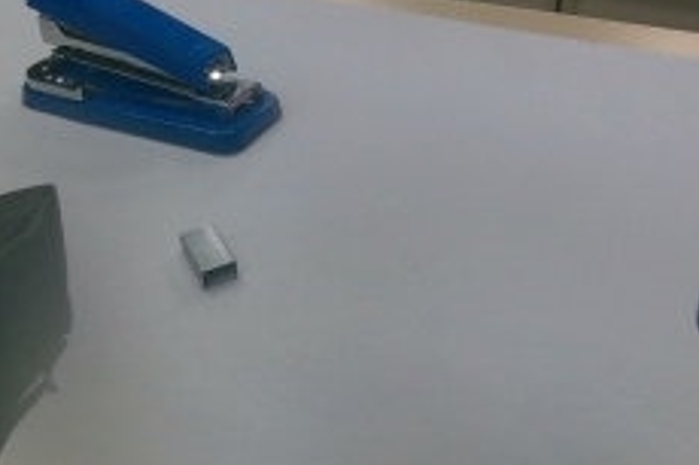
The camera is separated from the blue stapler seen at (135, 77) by 32 centimetres.
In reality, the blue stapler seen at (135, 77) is 6 centimetres wide.
